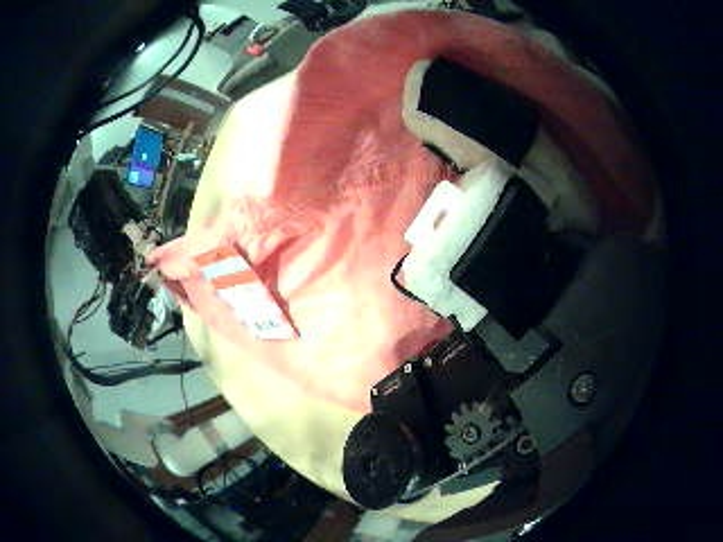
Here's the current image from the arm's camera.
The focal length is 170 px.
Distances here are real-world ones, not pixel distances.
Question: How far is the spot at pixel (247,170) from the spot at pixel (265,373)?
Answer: About 31.5 centimetres

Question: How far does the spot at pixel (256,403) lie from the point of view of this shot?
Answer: About 22.7 centimetres

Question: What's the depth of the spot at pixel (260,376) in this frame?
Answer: About 21.0 centimetres

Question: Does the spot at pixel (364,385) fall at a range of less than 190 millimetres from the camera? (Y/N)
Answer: Y

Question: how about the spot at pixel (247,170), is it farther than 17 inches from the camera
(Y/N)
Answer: N

